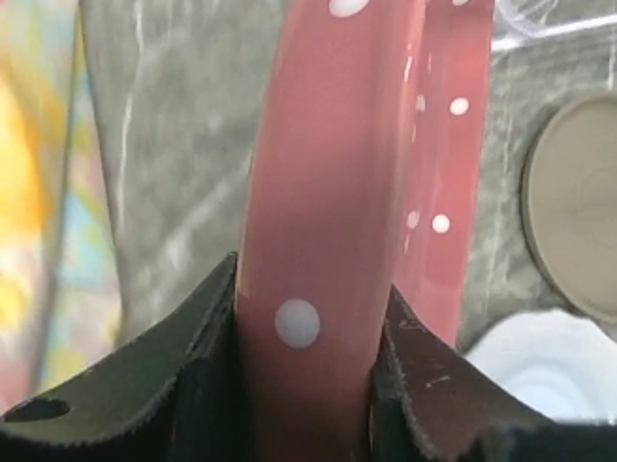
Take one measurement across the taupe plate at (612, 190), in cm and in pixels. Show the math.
Physical size ≈ 13.9 cm
Edges: (613, 94), (613, 320)
Size in pixels = 320 - 94 = 226 px
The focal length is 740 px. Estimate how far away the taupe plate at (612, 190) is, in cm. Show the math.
Distance = focal length × physical size / size in pixels = 740 × 13.9 / 226 = 45.5 cm
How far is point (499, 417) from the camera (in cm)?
7.6
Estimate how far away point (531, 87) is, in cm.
44.9
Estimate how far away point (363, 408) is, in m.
0.103
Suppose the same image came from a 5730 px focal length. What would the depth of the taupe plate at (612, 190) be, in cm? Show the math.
Distance = focal length × physical size / size in pixels = 5730 × 13.9 / 226 = 352.4 cm
